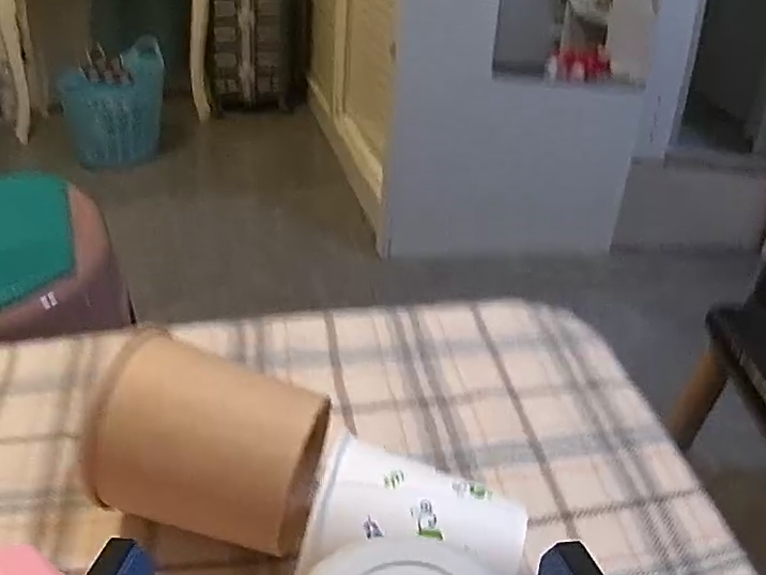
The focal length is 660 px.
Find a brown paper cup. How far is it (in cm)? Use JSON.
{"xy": [193, 441], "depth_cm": 25.7}
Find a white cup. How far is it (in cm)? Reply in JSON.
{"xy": [370, 495], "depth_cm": 24.5}
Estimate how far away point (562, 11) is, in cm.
121.5
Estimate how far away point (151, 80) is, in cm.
182.4
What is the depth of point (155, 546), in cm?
29.8
